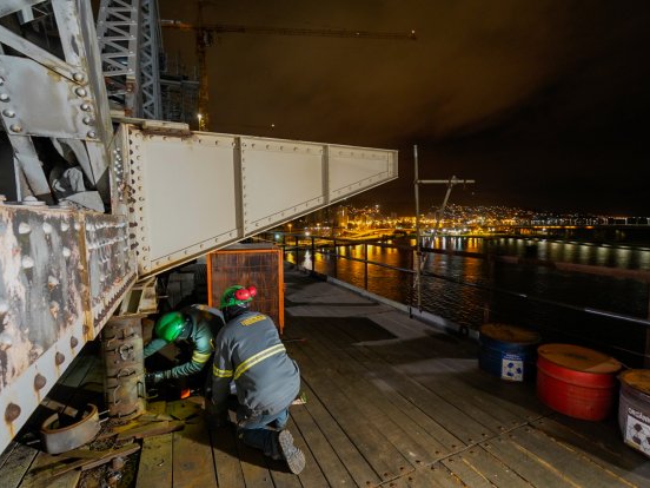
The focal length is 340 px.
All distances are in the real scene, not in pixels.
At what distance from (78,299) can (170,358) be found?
4.39 metres

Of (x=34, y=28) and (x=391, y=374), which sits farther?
(x=391, y=374)

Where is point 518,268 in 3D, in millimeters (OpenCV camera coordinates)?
(26621, 3318, 45907)

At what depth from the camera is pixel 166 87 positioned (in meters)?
24.1

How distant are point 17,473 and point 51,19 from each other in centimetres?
356

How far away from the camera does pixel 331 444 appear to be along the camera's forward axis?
3058 millimetres

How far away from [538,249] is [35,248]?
298 feet

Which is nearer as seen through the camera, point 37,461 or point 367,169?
point 37,461

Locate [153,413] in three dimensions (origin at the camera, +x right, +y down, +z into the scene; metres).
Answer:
(-1.76, 1.74, 3.61)

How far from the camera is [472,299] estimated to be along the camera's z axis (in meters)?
27.0

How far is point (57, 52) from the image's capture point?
102 inches

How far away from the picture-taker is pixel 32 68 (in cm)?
176

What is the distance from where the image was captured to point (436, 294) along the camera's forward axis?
28905mm

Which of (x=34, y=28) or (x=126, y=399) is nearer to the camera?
(x=34, y=28)

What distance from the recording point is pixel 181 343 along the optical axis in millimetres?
4717

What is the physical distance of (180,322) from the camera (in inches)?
155

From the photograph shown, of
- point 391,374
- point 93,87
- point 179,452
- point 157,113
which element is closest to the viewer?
point 93,87

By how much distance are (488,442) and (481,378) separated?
1174mm

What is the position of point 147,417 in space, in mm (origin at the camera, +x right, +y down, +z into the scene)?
(-1767, 1741, 3507)

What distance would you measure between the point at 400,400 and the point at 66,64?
12.8ft

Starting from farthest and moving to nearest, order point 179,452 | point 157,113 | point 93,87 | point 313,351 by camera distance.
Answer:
1. point 157,113
2. point 313,351
3. point 179,452
4. point 93,87

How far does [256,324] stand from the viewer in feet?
10.0

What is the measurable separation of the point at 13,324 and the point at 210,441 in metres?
2.87
